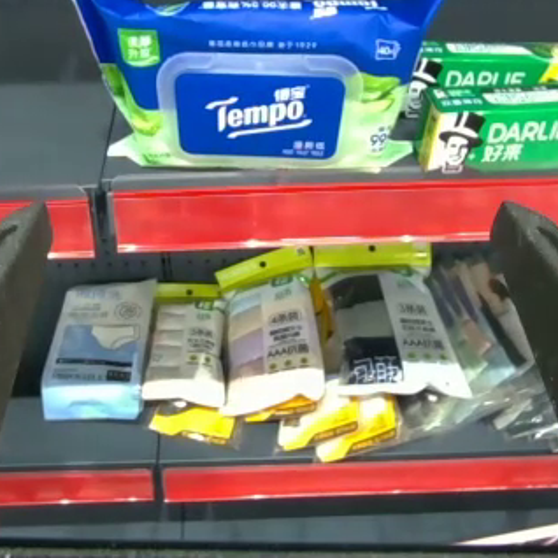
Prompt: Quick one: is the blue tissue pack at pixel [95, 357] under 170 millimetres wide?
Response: Yes

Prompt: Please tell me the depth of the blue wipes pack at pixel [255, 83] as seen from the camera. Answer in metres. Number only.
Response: 0.318

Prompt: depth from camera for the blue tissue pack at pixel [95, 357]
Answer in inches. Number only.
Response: 28.3

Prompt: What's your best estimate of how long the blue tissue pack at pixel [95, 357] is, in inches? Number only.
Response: 7.0

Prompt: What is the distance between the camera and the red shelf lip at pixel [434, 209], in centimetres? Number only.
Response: 37.7

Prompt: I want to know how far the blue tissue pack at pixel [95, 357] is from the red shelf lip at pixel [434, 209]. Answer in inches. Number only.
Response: 18.9

